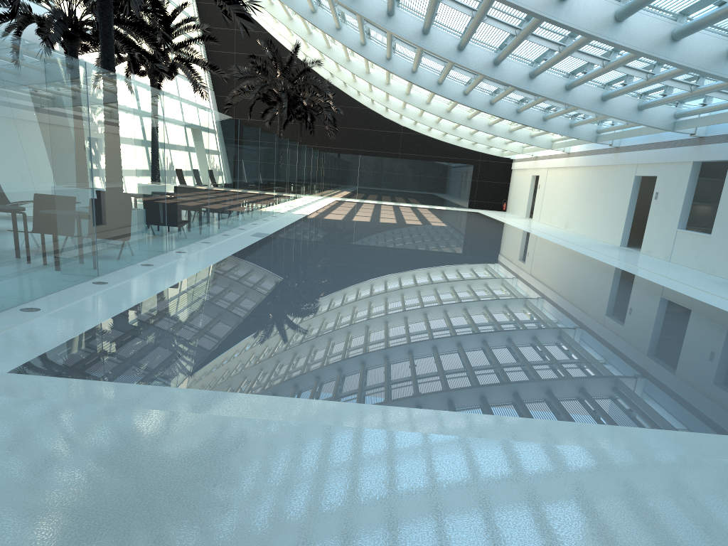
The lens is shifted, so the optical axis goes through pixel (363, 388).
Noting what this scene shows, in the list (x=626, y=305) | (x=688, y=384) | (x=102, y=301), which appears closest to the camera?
(x=688, y=384)

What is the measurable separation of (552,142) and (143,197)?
22346mm

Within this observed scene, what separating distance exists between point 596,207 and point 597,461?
866 inches

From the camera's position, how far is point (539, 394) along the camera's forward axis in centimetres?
537

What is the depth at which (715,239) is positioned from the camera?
1491 cm

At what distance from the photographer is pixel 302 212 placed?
24.6 meters

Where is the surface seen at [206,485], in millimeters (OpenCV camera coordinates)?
(-840, 517, 3307)

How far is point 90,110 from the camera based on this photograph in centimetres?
786

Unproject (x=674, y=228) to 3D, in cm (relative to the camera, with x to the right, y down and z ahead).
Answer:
(853, -439, 1705)

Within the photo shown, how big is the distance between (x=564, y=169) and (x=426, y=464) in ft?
91.5

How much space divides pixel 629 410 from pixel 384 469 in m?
2.58

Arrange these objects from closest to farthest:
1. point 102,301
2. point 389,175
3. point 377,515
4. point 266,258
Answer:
point 377,515 < point 102,301 < point 266,258 < point 389,175

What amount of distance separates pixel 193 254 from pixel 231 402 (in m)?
7.59

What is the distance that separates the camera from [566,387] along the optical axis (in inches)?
221

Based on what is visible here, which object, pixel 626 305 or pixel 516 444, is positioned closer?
pixel 516 444

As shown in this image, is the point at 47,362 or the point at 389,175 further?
the point at 389,175

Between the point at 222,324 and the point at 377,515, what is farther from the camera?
the point at 222,324

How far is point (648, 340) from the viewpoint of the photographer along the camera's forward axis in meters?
7.71

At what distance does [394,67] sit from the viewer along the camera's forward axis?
68.8ft

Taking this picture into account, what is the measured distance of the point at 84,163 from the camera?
7.83 meters

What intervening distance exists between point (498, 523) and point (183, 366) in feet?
10.5

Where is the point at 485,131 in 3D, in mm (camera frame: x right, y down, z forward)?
(5307, -11229, 27137)

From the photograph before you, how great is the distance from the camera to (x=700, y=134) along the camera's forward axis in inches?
620
